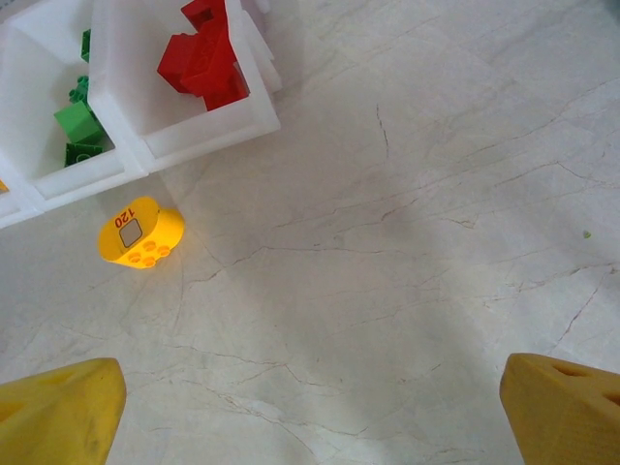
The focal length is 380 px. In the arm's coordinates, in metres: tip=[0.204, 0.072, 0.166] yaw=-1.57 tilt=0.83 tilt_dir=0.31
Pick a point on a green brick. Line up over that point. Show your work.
Green brick: pixel (80, 125)
Spot straight below the gripper: (393, 364)
Gap right in the picture ≈ -0.264 m
Gap up in the picture ≈ 0.213 m
Picture right, in the arm's axes = (cos(yaw), sin(yaw)) = (cos(-1.57), sin(-1.57)) = (0.001, -1.000)
Picture up, in the arm's axes = (-sin(yaw), cos(yaw)) = (1.000, 0.001)
Move = gap right × picture right + gap up × picture up = -0.264 × (0.001, -1.000) + 0.213 × (1.000, 0.001) = (0.213, 0.264) m
Target = tip + move = (0.204, 0.072) + (0.213, 0.264) = (0.417, 0.336) m
Distance to move = √(0.213² + 0.264²) = 0.339 m
Lined up already (within 0.02 m)? 0.339 ≥ 0.02, so no
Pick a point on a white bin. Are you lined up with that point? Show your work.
White bin: pixel (177, 133)
Spot straight below the gripper: (393, 364)
Gap right in the picture ≈ -0.141 m
Gap up in the picture ≈ 0.168 m
Picture right, in the arm's axes = (cos(yaw), sin(yaw)) = (cos(-1.57), sin(-1.57)) = (0.001, -1.000)
Picture up, in the arm's axes = (-sin(yaw), cos(yaw)) = (1.000, 0.001)
Move = gap right × picture right + gap up × picture up = -0.141 × (0.001, -1.000) + 0.168 × (1.000, 0.001) = (0.168, 0.141) m
Target = tip + move = (0.204, 0.072) + (0.168, 0.141) = (0.372, 0.213) m
Distance to move = √(0.168² + 0.141²) = 0.219 m
Lined up (within 0.02 m)? 0.219 ≥ 0.02, so no
